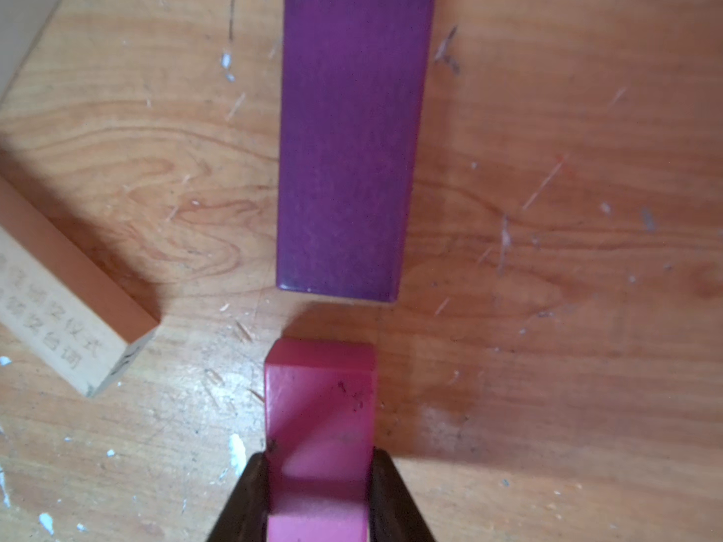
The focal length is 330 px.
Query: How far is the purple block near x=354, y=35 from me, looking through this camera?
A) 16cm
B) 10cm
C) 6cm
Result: C
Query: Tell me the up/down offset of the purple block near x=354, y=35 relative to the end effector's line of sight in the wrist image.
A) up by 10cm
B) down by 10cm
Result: A
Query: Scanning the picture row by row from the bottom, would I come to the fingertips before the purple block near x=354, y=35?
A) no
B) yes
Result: B
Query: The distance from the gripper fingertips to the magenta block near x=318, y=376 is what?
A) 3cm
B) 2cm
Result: A
